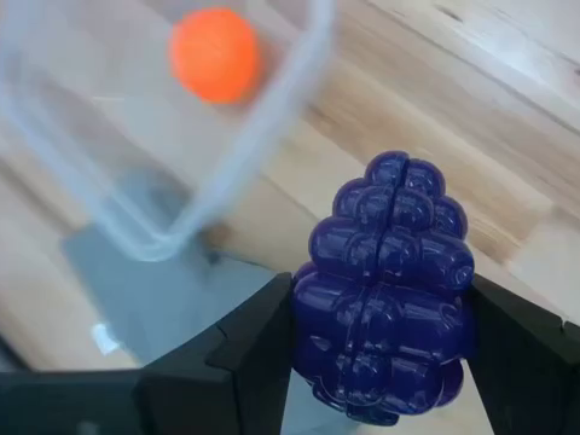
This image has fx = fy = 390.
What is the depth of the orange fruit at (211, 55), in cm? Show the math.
Actual size ~ 5.1 cm
Opposite edges: (170, 55), (259, 55)
Size in pixels = 259 - 170 = 89 px
Depth = focal length * actual size / size in pixels = 390 * 5.1 / 89 = 22.3 cm
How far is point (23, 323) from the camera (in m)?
0.344
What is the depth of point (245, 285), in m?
0.226
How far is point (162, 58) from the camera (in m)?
0.271
